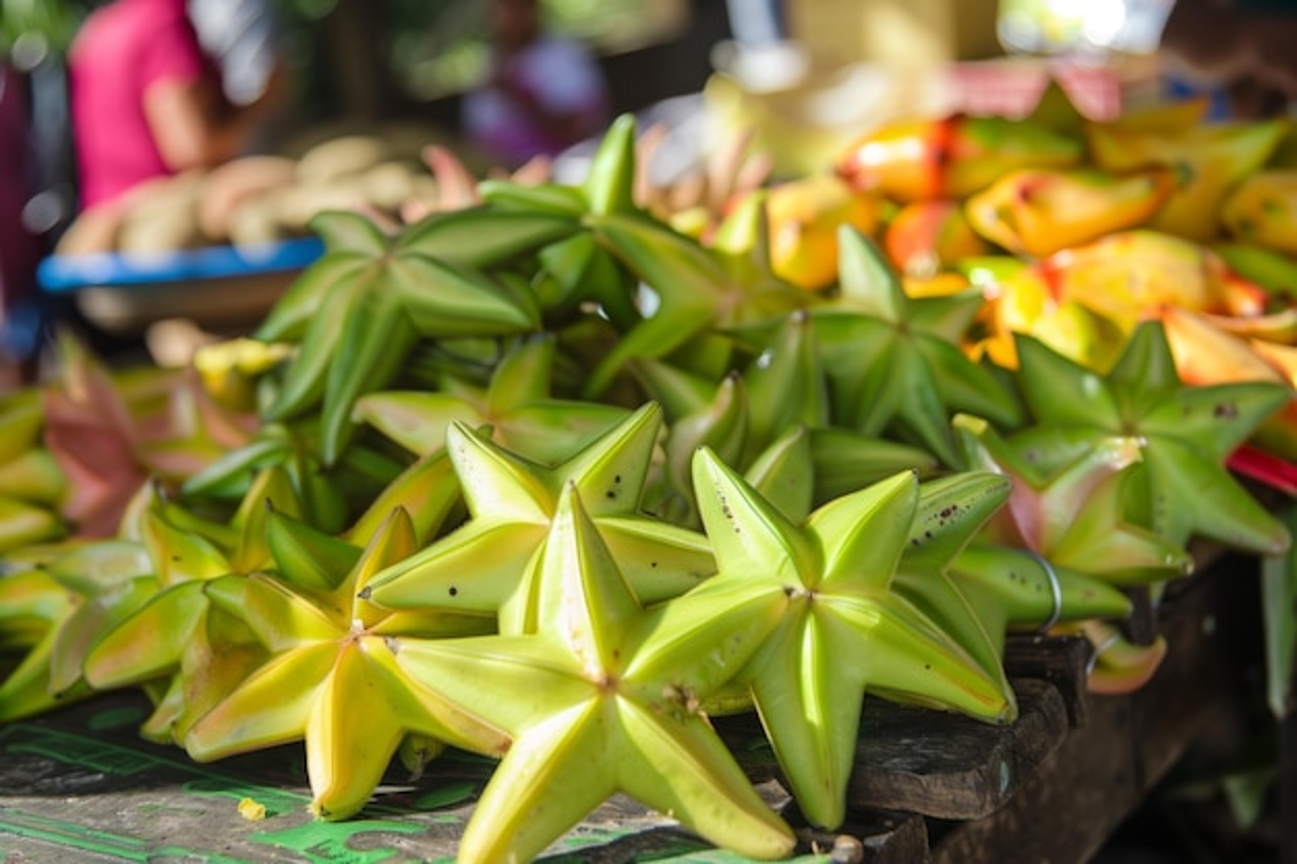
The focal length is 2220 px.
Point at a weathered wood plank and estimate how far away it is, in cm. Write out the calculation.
Pixel: (954, 755)
Edges: (852, 778), (1068, 726)
Size in pixels = sqrt((1068 - 852)^2 + (778 - 726)^2) = 222 px
Real size ≈ 7.0 cm
Depth = focal length * real size / size in pixels = 2220 * 7.0 / 222 = 70.0 cm
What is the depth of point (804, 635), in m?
0.68
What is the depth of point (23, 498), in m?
0.90
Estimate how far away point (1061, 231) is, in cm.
98.2
